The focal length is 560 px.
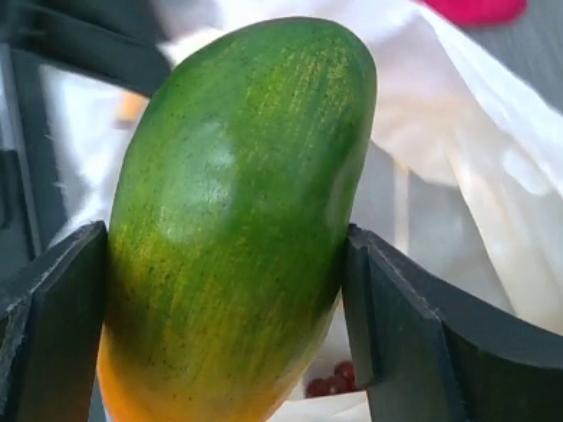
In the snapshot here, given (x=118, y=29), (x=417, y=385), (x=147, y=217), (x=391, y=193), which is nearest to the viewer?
(x=417, y=385)

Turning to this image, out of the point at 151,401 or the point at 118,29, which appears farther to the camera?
the point at 118,29

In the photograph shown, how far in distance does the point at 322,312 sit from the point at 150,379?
0.140 ft

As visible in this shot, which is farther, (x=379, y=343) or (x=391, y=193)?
(x=391, y=193)

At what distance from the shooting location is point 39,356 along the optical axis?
3.55 inches

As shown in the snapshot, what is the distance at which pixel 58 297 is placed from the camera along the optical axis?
0.099 metres

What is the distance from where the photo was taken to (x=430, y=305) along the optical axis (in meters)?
0.096

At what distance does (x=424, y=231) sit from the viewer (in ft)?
1.429

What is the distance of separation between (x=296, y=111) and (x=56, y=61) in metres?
0.172

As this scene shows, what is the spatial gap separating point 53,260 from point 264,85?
0.190 feet

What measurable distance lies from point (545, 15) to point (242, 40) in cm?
40.8

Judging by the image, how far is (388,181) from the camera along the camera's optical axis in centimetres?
44.2

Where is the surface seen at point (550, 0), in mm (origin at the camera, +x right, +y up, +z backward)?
(216, 170, -455)

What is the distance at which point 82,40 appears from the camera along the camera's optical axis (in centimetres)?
24.7

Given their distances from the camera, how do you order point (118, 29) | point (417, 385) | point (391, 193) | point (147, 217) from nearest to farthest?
point (417, 385) → point (147, 217) → point (118, 29) → point (391, 193)

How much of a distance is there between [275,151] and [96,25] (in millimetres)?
167

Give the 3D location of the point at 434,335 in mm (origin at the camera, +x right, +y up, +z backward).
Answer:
(23, -18, -87)

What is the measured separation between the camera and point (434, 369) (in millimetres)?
87

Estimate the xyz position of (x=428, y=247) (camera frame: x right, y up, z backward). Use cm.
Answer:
(11.0, -2.7, -43.4)

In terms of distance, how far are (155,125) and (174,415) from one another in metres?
0.067

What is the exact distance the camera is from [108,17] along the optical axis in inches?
9.58

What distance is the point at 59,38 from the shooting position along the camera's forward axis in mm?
245
